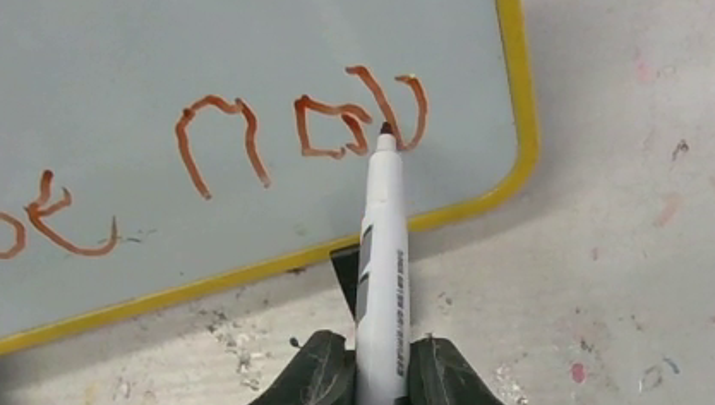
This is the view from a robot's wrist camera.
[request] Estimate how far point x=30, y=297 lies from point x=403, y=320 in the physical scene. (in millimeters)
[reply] 138 mm
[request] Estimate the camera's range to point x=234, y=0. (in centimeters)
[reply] 17.3 cm
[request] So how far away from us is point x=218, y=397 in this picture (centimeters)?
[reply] 23.3 cm
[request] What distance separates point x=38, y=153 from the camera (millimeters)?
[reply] 193 mm
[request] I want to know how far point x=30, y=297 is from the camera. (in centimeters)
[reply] 22.3 cm
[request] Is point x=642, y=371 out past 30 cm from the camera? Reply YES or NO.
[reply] NO
